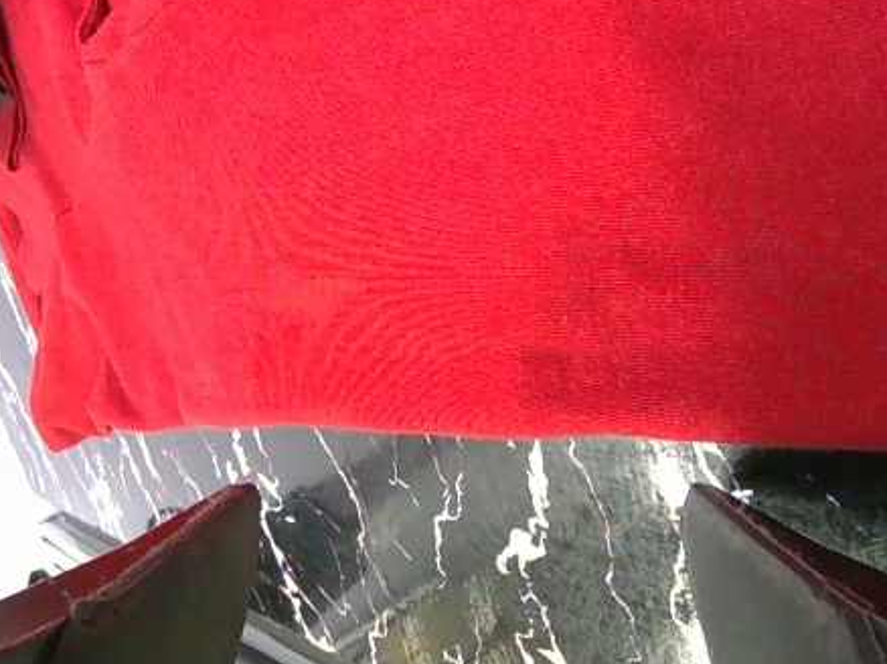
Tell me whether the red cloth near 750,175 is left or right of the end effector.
right
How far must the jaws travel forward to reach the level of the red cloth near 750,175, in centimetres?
approximately 2.4cm
